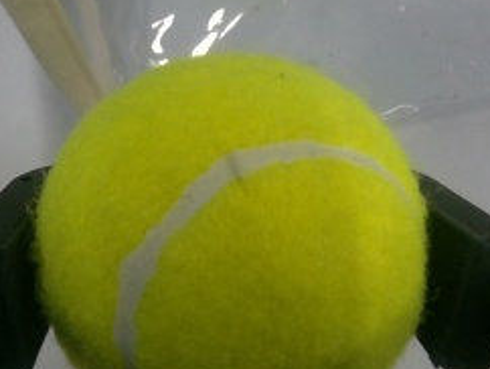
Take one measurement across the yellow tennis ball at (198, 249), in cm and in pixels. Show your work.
Physical size ≈ 6.1 cm
Opposite edges: (41, 249), (424, 249)
Apparent size = 424 − 41 = 383 px
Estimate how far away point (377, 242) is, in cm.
6.3
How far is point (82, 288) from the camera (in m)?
0.066
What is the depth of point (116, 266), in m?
0.062
